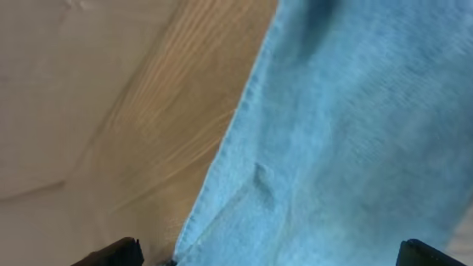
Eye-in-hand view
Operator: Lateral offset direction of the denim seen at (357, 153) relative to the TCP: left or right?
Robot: For alignment with the denim seen at (357, 153), the direction of travel is right.
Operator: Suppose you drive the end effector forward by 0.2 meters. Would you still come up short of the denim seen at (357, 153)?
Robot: No.
